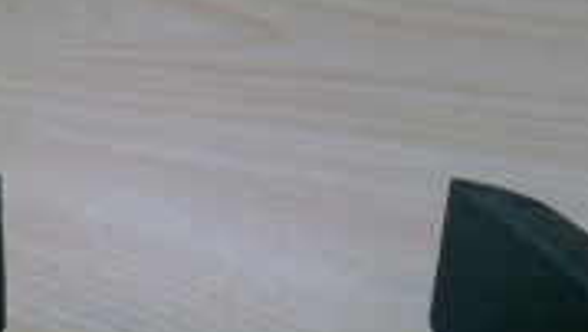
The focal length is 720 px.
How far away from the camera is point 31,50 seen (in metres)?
0.218

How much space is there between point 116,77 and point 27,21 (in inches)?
1.97

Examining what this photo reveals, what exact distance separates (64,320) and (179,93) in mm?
73

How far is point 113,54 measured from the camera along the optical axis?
21.2cm

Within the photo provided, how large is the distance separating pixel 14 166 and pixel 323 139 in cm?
8.3

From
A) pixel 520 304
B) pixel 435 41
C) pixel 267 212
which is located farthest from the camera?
pixel 435 41

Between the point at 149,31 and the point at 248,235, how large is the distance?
86mm

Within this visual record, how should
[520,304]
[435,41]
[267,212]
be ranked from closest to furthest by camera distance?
[520,304] < [267,212] < [435,41]

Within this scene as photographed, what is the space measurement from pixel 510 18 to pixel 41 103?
0.428 ft

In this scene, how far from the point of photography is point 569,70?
186 millimetres

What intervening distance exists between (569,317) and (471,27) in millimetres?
133

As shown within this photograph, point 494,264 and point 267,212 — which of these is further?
point 267,212

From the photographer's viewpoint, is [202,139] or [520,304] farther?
[202,139]

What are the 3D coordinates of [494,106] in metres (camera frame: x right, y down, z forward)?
(0.046, -0.014, 0.181)

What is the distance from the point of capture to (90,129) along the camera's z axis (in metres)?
0.191

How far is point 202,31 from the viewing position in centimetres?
21.4

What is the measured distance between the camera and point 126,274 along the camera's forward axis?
0.159 meters

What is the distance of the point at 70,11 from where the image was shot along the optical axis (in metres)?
0.230

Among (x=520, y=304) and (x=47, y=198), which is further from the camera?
(x=47, y=198)

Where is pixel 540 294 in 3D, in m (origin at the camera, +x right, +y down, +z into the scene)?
(0.026, 0.014, 0.084)

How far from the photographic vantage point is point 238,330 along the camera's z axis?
0.483ft

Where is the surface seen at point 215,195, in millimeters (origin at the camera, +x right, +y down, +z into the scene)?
(-19, 7, 171)

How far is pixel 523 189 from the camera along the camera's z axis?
164 millimetres
